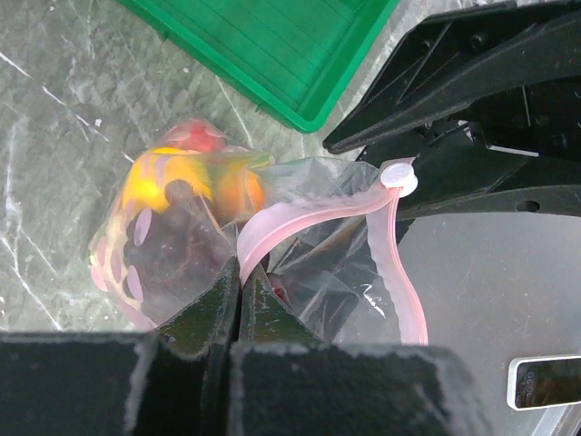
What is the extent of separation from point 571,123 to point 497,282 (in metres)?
0.472

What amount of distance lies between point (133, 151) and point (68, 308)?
0.181 meters

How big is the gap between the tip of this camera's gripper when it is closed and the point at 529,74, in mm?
130

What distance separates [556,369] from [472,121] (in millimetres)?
586

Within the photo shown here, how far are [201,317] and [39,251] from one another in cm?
38.0

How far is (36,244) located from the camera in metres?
0.383

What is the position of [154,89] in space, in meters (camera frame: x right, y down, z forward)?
(-0.149, -0.141, 0.421)

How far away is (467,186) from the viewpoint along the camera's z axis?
0.203 meters

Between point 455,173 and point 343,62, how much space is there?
29.1cm

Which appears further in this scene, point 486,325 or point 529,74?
point 486,325

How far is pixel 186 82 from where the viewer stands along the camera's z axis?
17.04 inches

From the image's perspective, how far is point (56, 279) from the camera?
390mm

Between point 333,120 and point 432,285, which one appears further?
point 432,285

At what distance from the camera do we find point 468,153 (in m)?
0.219

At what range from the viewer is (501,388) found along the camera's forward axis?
605mm

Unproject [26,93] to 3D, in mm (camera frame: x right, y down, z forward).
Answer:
(-268, -127, 377)

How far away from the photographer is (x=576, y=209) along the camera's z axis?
0.604 feet

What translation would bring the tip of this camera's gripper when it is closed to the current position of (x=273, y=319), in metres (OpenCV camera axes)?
(0.013, 0.004, -0.060)

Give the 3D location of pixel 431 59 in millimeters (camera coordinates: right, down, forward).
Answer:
(67, -75, 191)

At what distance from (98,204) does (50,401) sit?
0.419 metres

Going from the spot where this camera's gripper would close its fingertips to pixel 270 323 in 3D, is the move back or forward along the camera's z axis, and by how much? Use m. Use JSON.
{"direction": "back", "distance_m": 0.063}

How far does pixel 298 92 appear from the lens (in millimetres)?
479

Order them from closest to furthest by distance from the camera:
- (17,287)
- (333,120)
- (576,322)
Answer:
1. (17,287)
2. (333,120)
3. (576,322)

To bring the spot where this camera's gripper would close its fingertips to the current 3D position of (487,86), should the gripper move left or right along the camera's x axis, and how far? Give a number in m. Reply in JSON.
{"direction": "right", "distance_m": 0.096}

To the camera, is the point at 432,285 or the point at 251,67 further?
the point at 432,285

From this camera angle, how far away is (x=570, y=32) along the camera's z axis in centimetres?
14.0

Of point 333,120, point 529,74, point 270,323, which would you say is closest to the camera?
point 270,323
